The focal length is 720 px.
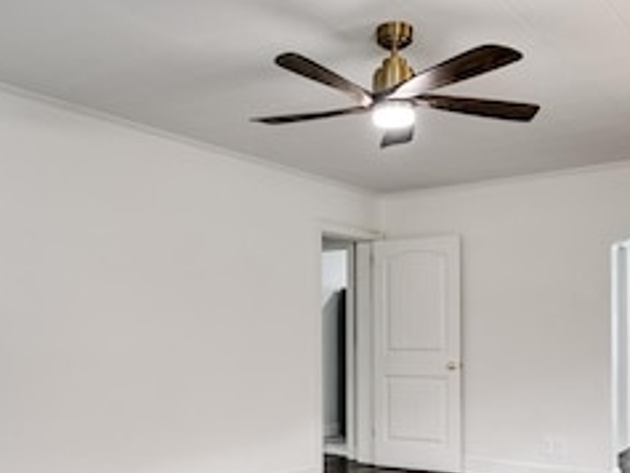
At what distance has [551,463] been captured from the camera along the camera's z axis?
5.58 m

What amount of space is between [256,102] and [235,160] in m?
1.19

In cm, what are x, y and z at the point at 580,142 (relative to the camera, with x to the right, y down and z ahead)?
(177, -59, 503)

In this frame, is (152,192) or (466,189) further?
(466,189)

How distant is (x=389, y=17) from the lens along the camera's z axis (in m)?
3.08

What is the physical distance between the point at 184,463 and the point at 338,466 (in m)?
2.19

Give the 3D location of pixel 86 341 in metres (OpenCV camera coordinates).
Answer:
(-1.33, 0.62, 4.10)

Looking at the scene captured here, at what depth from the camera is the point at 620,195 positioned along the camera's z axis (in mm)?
5591

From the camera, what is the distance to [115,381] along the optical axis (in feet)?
13.8

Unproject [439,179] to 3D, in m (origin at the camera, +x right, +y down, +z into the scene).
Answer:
(1.02, -0.42, 6.13)

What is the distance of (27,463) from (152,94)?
82.3 inches

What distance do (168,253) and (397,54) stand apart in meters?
2.19

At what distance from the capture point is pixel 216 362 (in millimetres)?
4926

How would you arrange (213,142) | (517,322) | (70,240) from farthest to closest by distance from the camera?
(517,322) → (213,142) → (70,240)

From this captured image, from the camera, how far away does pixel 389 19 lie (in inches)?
122

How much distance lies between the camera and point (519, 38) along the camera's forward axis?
10.9ft

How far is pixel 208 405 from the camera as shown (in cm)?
482

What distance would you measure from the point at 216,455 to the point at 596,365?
2971mm

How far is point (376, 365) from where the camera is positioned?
6.52 m

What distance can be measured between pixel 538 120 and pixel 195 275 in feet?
7.74

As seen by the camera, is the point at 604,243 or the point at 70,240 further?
the point at 604,243

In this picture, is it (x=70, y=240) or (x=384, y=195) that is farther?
(x=384, y=195)

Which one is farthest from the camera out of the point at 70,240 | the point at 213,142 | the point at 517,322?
the point at 517,322
